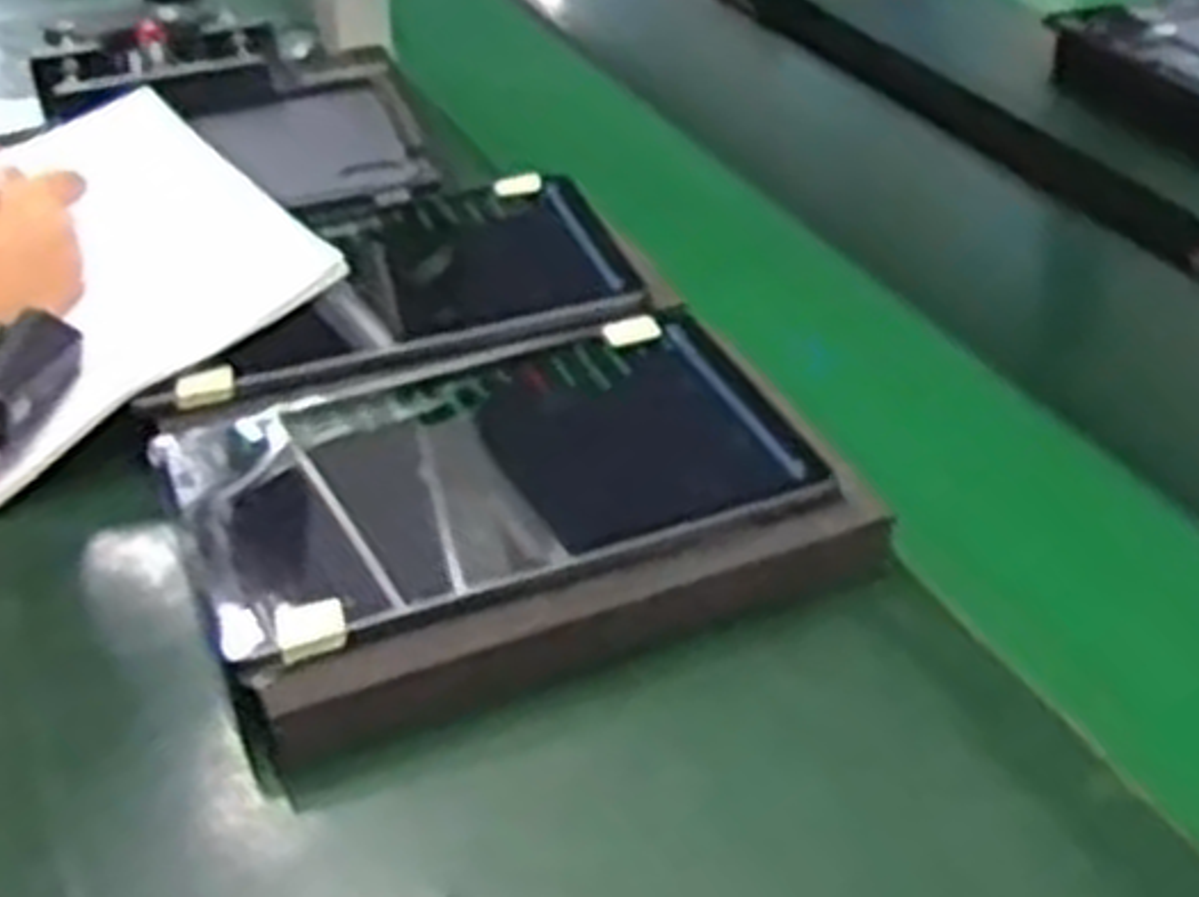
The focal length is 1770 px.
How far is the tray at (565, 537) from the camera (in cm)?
76.4
